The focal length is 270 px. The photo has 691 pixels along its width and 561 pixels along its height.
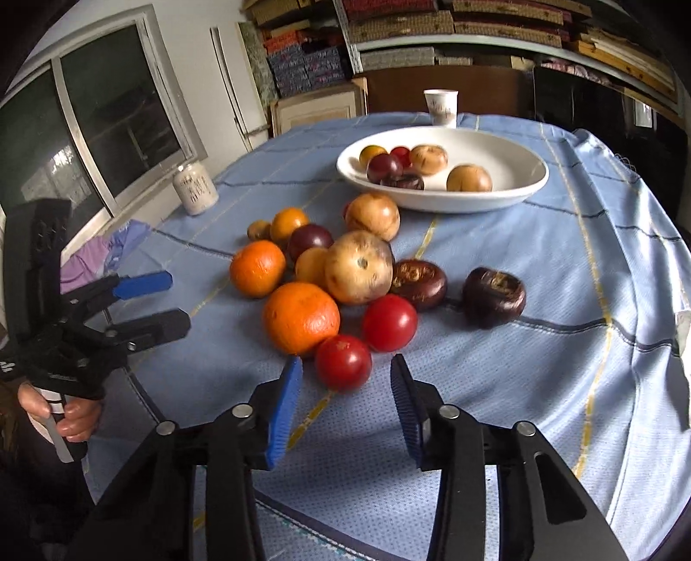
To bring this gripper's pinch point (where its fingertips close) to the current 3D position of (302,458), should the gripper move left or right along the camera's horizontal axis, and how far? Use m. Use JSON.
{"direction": "left", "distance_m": 0.023}

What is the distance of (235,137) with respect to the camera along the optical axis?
50.85 inches

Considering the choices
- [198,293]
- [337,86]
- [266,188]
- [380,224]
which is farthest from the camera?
[337,86]

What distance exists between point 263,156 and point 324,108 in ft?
3.292

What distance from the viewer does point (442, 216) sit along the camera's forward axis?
23.4 cm

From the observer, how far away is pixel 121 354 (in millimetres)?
98

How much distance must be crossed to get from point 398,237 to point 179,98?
60.29 inches

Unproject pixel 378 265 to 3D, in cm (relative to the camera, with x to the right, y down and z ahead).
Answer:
(1.8, -1.7, 15.3)

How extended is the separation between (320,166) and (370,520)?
44.0 cm

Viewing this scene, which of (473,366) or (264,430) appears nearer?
(264,430)

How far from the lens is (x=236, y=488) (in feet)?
0.149

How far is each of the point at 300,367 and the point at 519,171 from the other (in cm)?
33.0

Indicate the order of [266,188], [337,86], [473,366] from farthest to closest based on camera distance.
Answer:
[337,86] > [266,188] > [473,366]

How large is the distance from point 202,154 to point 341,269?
1.523 meters

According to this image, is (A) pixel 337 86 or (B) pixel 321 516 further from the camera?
(A) pixel 337 86

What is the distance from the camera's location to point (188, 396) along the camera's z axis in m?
0.148

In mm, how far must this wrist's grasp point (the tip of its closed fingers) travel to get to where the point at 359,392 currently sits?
19

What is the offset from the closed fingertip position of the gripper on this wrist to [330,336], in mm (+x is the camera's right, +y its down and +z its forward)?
(-10, -14, 14)

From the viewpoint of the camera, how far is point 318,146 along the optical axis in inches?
19.49

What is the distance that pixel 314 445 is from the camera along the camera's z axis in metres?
0.117

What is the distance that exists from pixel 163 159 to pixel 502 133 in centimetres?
151.4

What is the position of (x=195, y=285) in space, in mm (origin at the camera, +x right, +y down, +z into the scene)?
(-159, -10, 248)

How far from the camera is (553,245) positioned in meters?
0.181

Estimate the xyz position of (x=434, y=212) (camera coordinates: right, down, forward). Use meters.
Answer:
(0.085, -0.080, 0.241)

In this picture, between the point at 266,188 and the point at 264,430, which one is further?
the point at 266,188

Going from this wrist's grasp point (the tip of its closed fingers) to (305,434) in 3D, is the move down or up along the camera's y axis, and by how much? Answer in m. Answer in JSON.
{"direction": "down", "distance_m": 0.036}

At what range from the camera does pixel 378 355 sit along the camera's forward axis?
152 mm
